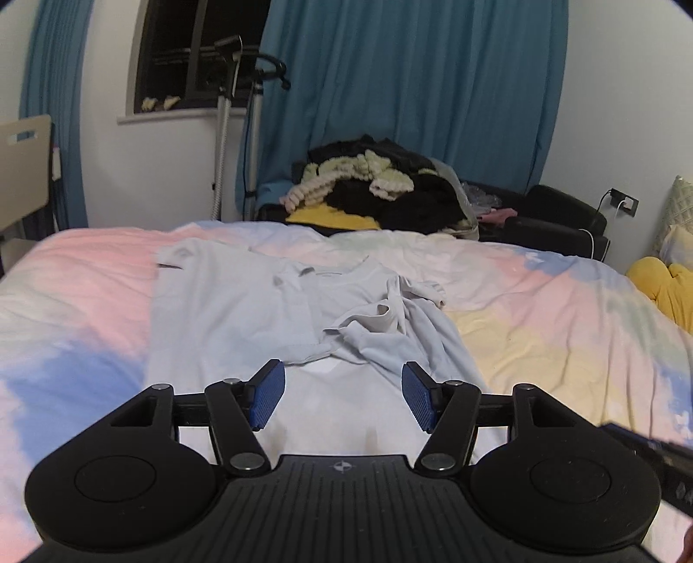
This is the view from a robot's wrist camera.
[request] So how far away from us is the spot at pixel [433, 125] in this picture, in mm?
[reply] 1418 millimetres.
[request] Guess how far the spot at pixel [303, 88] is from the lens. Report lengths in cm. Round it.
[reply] 124 centimetres.
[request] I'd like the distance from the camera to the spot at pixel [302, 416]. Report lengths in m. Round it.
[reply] 0.26 metres.
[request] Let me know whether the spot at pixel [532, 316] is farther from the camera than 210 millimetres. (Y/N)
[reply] Y.
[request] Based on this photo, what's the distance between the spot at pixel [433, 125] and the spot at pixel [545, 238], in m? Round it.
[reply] 0.80 metres.
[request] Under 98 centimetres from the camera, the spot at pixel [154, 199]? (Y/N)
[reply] N.
